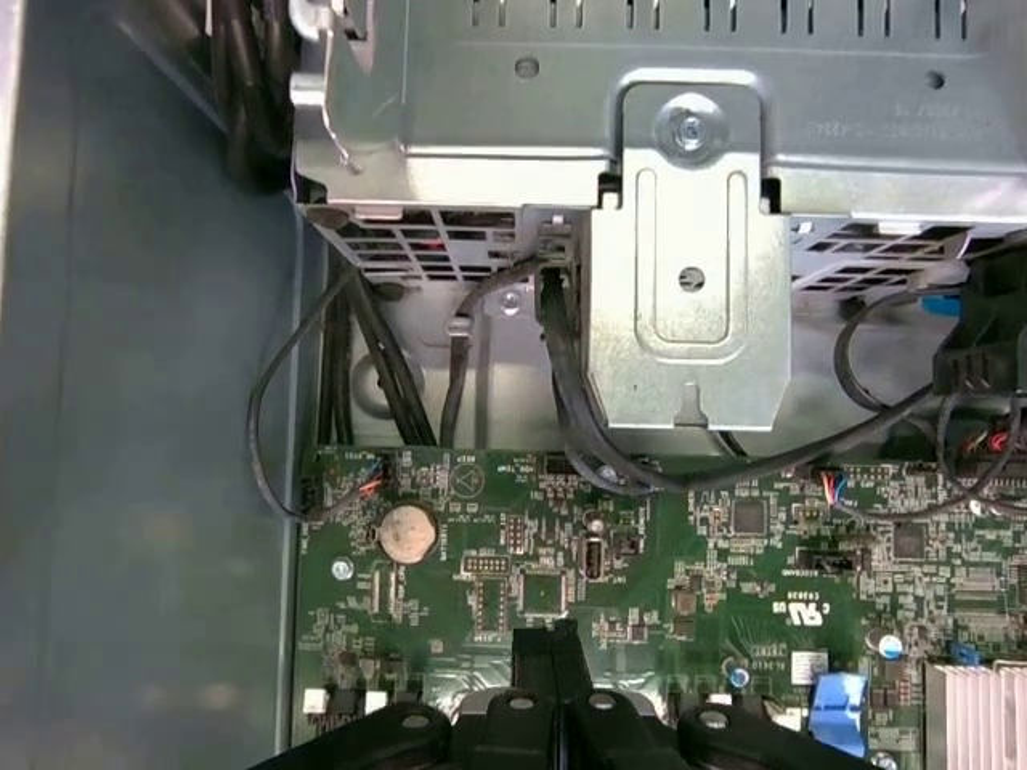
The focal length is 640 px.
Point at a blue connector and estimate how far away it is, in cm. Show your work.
Location: (836, 706)
Opposite edges: (809, 715), (862, 714)
Size in pixels = √((862 - 809)² + (715 - 714)²) = 53 px
True size ≈ 1.8 cm
Distance = focal length × true size / size in pixels = 640 × 1.8 / 53 = 21.7 cm
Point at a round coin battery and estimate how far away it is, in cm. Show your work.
Location: (406, 531)
Opposite edges: (389, 558), (423, 511)
Size in pixels = √((423 - 389)² + (558 - 511)²) = 58 px
True size ≈ 2.0 cm
Distance = focal length × true size / size in pixels = 640 × 2.0 / 58 = 22.1 cm
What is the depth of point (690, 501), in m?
0.23
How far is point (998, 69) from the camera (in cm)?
15.3
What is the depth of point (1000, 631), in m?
0.23
